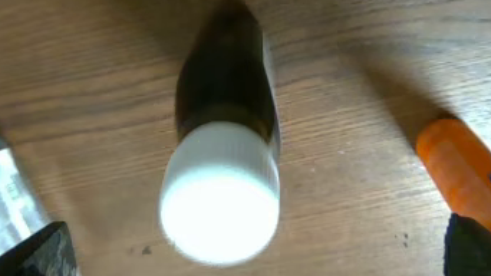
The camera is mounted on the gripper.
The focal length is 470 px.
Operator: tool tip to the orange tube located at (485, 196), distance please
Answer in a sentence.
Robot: Right now, the orange tube located at (485, 196) is 4.6 in from the gripper tips.
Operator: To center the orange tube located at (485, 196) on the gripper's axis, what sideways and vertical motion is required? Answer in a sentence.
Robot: To line the gripper up with the orange tube located at (485, 196) in its own frame, it should move 3.5 in right and 1.5 in down.
